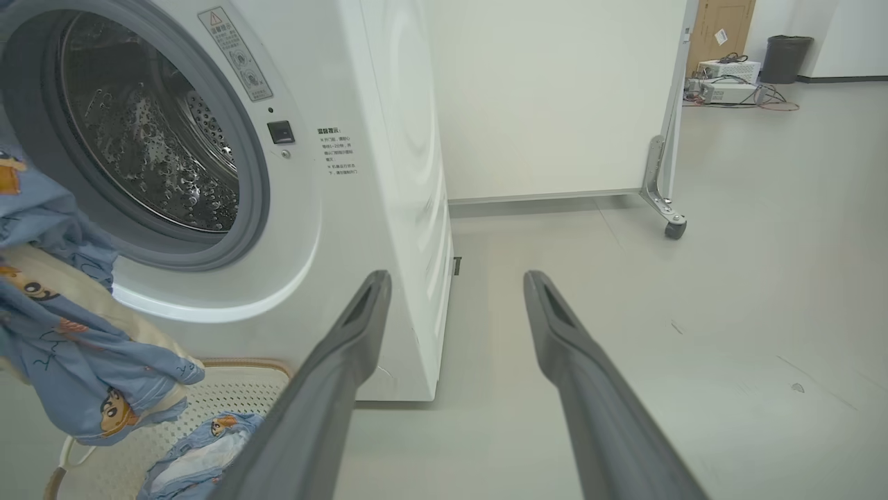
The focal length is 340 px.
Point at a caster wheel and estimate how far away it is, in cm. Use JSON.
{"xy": [676, 228], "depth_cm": 88.2}
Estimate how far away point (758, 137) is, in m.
1.449
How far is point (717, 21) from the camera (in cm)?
219.7
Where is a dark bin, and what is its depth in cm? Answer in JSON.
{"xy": [787, 47], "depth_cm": 196.0}
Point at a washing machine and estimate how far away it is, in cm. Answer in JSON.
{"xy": [226, 119], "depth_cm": 32.8}
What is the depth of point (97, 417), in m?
0.280
